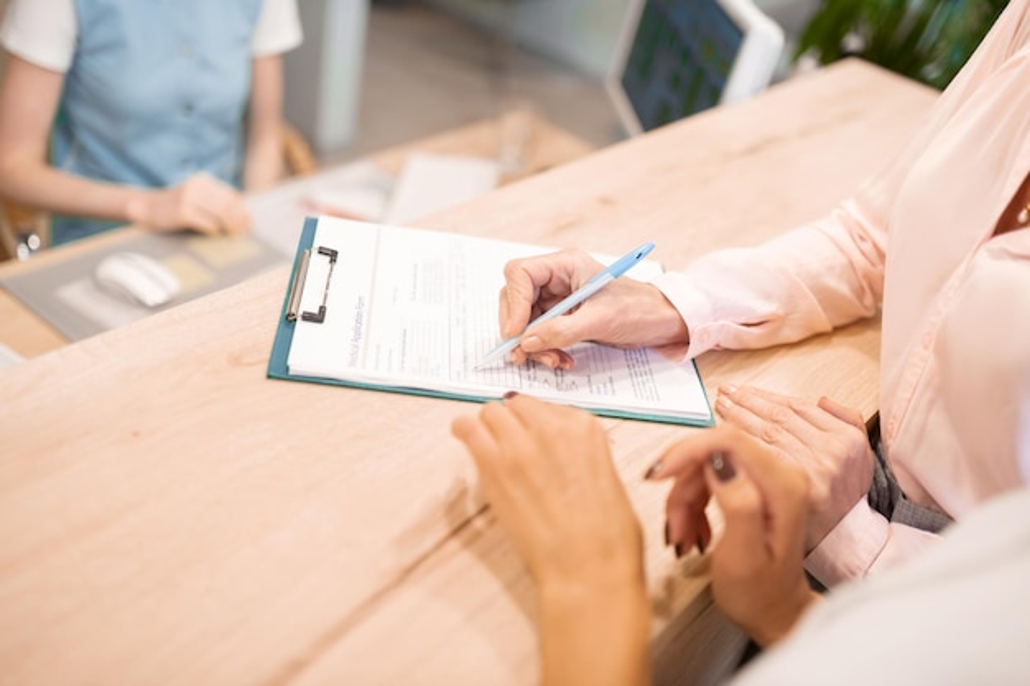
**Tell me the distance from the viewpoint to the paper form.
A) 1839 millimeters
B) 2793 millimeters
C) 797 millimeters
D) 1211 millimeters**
C

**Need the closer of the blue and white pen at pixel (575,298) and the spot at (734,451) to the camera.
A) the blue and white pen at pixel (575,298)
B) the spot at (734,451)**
B

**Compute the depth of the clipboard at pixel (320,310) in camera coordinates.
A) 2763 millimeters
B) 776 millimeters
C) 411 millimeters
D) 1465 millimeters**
B

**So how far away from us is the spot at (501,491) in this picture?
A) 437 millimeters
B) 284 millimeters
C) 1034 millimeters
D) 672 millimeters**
D

